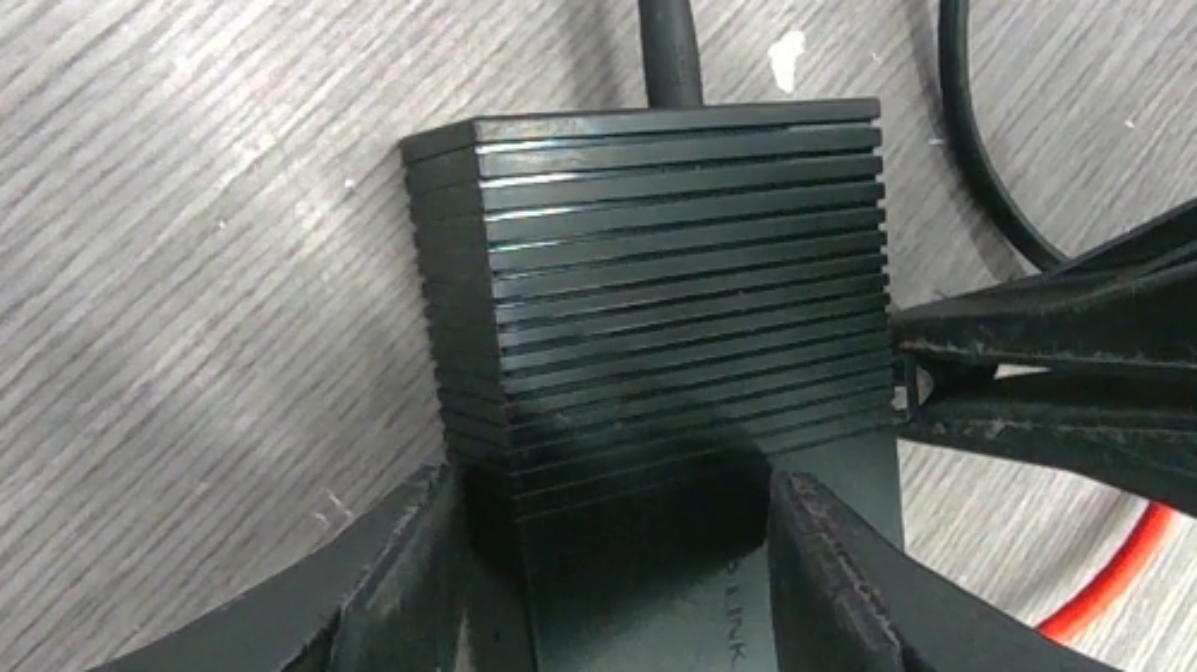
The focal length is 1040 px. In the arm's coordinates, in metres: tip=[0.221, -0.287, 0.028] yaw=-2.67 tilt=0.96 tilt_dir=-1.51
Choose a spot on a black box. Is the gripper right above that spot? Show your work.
Black box: pixel (648, 262)
Where the gripper would land: (615, 488)
Gap right in the image ≈ -0.002 m
Gap up in the image ≈ 0.032 m
Image right, in the arm's axes = (cos(yaw), sin(yaw)) = (cos(-2.67), sin(-2.67)) = (-0.891, -0.454)
Image up, in the arm's axes = (-sin(yaw), cos(yaw)) = (0.454, -0.891)
Move = gap right × image right + gap up × image up = -0.002 × (-0.891, -0.454) + 0.032 × (0.454, -0.891) = (0.016, -0.028) m
Target = tip + move = (0.221, -0.287) + (0.016, -0.028) = (0.237, -0.315) m
Length of the move = √(0.016² + (-0.028)²) = 0.032 m
Lined up (within 0.02 m)? 0.032 ≥ 0.02, so no
